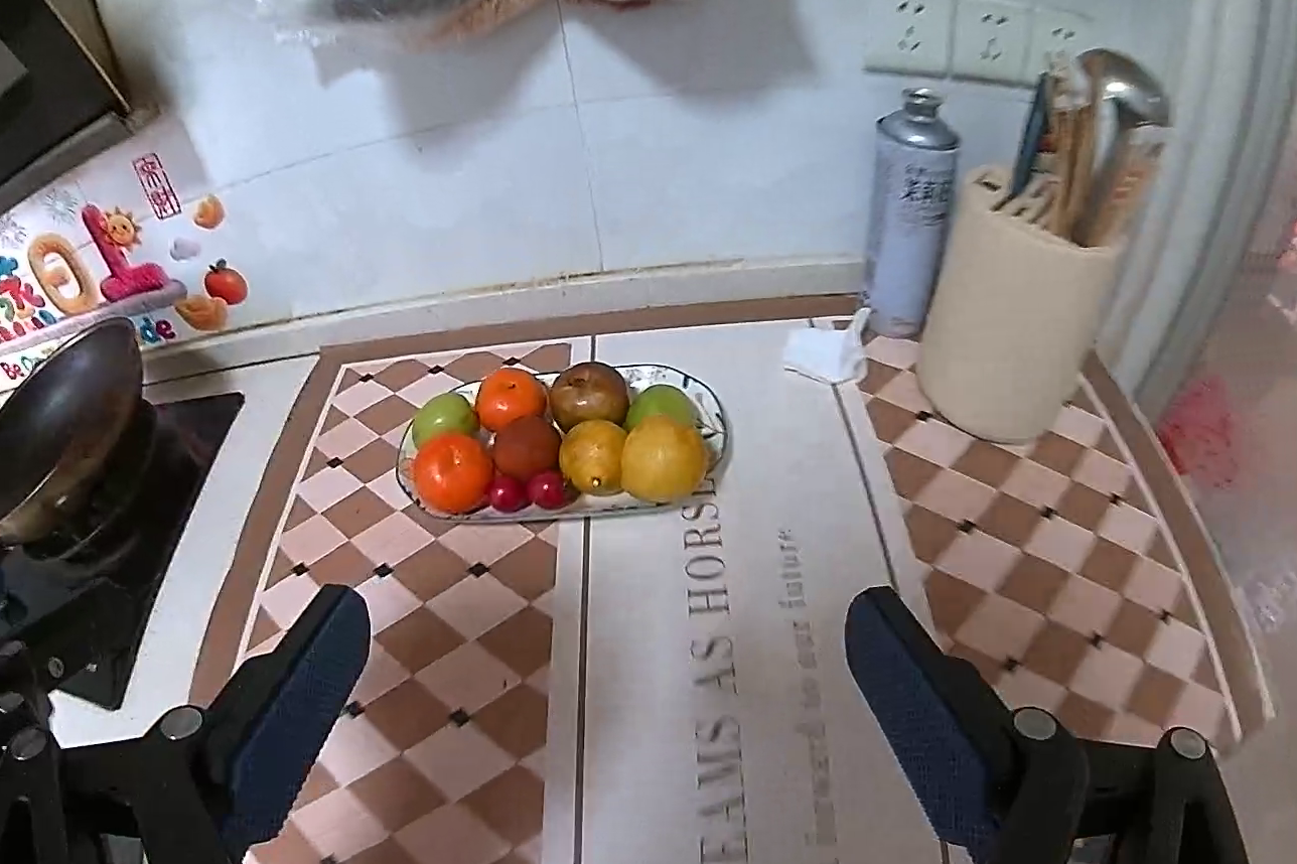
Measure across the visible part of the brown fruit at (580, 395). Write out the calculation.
Actual size ≈ 6.4 cm
Edges: (549, 400), (627, 389)
Size in the image = √((627 − 549)² + (400 − 389)²) = 79 px
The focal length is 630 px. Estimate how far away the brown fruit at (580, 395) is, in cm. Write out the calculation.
Distance = focal length × actual size / size in the image = 630 × 6.4 / 79 = 51.0 cm
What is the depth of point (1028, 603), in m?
0.369
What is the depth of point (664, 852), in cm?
30.4
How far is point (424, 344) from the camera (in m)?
0.668
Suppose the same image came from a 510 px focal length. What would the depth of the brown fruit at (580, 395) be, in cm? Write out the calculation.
Distance = focal length × actual size / size in the image = 510 × 6.4 / 79 = 41.3 cm
